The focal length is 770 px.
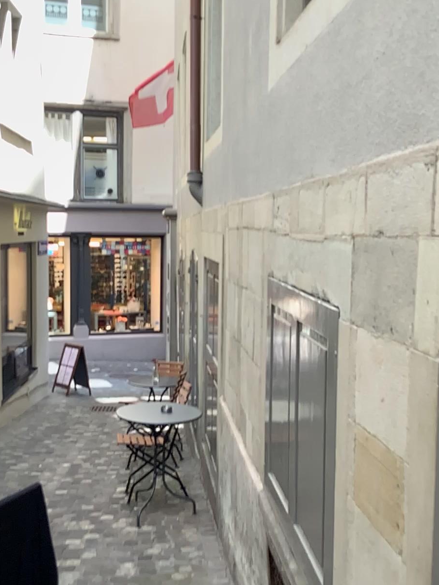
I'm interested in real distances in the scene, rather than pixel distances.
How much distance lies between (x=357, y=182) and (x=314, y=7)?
2.59 ft

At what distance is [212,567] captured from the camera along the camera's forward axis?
420cm

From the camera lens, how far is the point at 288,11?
286 centimetres

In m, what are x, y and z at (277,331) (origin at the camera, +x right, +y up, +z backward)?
(0.21, -0.14, -2.85)

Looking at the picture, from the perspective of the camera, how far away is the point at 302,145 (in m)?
2.45

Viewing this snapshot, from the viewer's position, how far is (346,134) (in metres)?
1.91

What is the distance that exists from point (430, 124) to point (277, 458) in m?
1.70

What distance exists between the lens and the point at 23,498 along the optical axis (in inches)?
102

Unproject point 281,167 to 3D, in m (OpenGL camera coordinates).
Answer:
(0.22, 0.45, -2.82)

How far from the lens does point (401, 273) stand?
4.88 ft

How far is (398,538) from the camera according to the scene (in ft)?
4.85

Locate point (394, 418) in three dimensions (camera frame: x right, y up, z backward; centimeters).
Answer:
(34, -25, -152)

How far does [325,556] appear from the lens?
6.70ft

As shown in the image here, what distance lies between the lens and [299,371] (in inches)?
96.0
